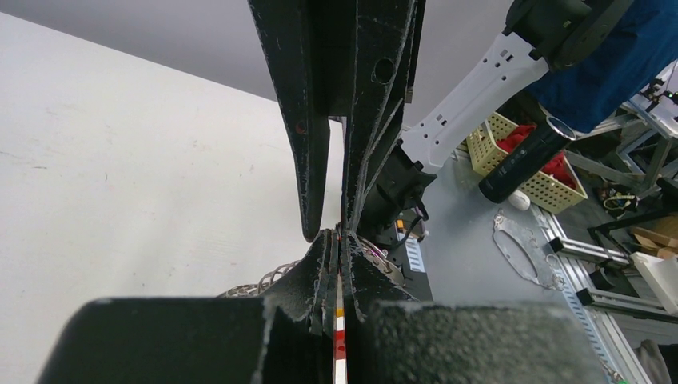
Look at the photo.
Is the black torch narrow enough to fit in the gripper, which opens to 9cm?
Yes.
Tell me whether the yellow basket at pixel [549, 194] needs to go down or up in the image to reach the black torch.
Up.
